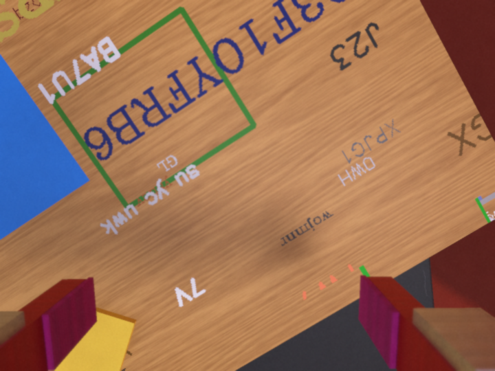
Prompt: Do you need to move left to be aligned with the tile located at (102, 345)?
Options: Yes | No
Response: Yes

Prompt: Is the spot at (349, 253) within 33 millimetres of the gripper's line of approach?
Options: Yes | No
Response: No

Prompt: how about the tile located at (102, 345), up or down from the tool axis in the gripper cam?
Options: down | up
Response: down

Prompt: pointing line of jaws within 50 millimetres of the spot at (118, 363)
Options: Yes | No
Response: No

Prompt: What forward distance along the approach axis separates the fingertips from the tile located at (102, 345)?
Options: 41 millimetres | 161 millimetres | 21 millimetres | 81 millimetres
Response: 41 millimetres

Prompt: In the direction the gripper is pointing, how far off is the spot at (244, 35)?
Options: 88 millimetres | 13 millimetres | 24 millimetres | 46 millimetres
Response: 46 millimetres

